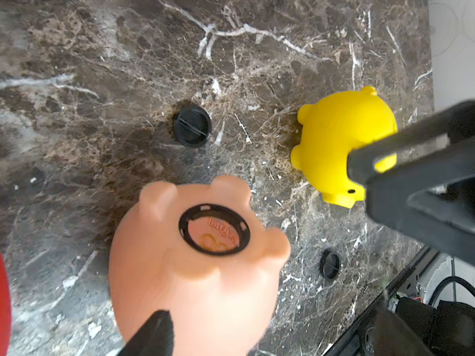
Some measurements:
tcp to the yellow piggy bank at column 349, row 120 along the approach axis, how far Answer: 21.5 centimeters
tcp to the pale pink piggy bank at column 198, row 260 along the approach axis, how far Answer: 5.4 centimeters
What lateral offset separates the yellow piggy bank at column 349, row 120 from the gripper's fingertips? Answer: 7.5 centimeters right
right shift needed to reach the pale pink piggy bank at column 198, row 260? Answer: no
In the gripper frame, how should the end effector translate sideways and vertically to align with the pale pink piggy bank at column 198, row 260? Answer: 3.9 centimeters left, then 2.7 centimeters down
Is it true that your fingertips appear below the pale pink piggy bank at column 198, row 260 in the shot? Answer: yes
